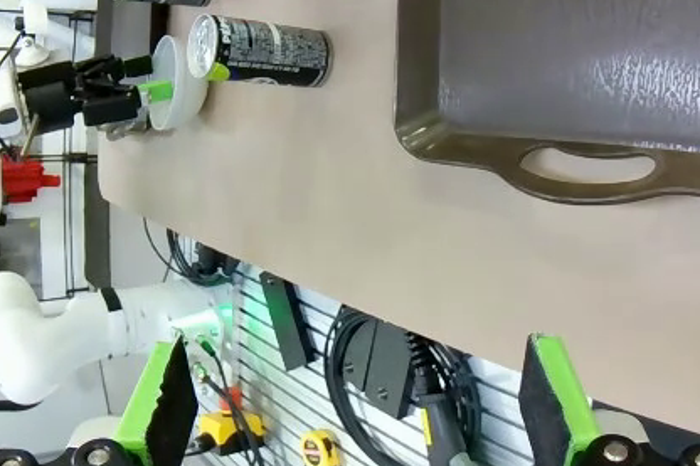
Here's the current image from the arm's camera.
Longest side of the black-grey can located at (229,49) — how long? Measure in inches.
about 4.8 inches

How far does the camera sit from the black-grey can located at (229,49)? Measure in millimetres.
about 454 millimetres

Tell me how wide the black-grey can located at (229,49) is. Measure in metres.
about 0.049 metres

